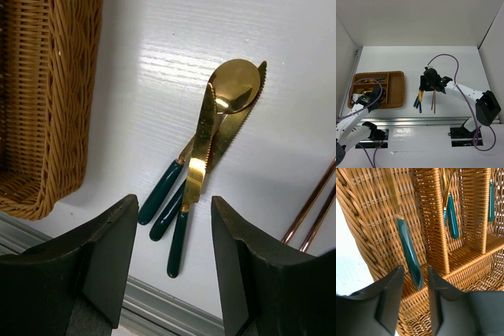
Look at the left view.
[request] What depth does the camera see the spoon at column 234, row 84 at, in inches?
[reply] 8.7
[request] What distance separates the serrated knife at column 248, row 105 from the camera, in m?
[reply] 0.218
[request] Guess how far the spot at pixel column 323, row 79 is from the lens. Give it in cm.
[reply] 19.8
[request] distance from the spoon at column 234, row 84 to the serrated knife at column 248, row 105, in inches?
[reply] 0.8
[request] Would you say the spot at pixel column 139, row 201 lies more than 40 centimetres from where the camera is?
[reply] Nope.
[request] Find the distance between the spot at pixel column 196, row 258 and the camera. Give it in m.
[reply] 0.278
